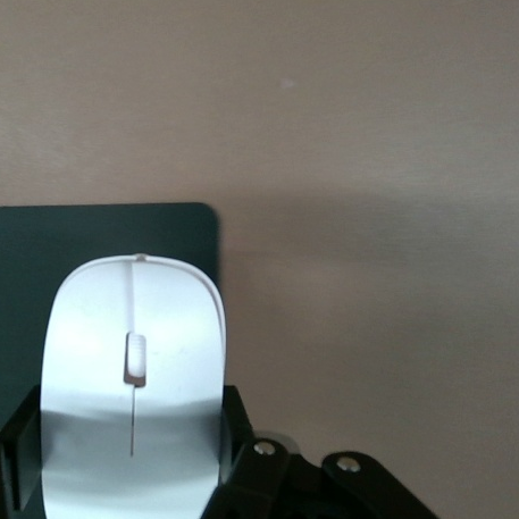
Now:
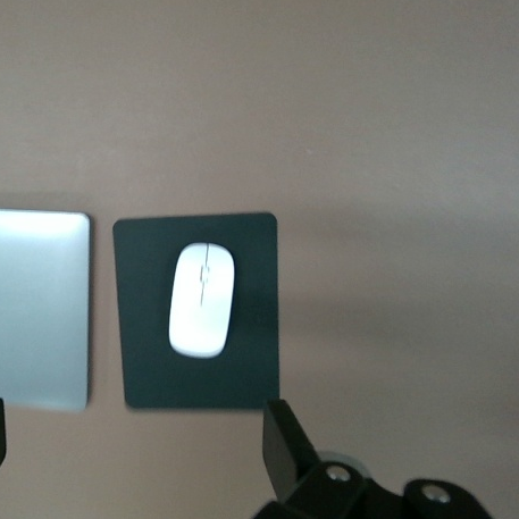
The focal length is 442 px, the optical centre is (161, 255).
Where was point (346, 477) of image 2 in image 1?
on the gripper
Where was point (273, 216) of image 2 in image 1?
[210, 209]
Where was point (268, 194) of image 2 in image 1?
[205, 165]
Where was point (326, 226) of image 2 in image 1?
[314, 231]
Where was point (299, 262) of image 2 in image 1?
[260, 298]
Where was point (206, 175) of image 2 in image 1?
[84, 123]
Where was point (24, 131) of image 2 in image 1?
out of view
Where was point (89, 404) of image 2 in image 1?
out of view
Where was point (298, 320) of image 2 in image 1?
[255, 404]
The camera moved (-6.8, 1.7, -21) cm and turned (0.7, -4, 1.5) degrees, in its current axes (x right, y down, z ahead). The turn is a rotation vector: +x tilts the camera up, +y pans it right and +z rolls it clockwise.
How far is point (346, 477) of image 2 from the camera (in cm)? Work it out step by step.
In image 1: it moves with the camera, so can't triangulate
Estimated depth ≈ 10.2 cm
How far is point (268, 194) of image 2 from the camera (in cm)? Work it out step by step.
In image 1: (205, 165)
Lens distortion: small
Corrected for the turn = (205, 165) rotated by (-0.7, 4, -1.5) degrees = (234, 168)
Parallax in x = 234 - 268 = -34 px
Pixels from centre = 234 - 161 = 73 px
Depth = (focal length * move right - pixels from centre * move ahead) / parallax = (442 * (-6.8) - 73 * (-21)) / (-34) = (-3005.6 - (-1533)) / (-34) = -1472.6 / (-34) = 43.3 cm
